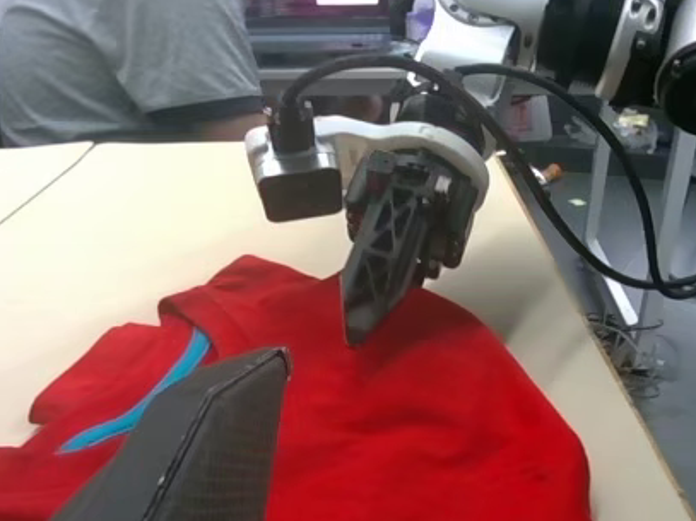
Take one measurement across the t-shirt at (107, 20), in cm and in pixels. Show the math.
Actual span: about 32.3 cm
Endpoints: (0, 27), (242, 12)
Span in pixels = sqrt((242 - 0)^2 + (27 - 12)^2) = 242 px
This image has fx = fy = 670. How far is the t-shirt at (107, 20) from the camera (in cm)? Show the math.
Depth = focal length * actual span / span in pixels = 670 * 32.3 / 242 = 89.4 cm
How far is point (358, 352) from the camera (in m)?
0.307
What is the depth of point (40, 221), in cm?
51.5
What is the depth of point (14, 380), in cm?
31.8
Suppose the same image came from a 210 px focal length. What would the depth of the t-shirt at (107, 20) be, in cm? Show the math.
Depth = focal length * actual span / span in pixels = 210 * 32.3 / 242 = 28.0 cm
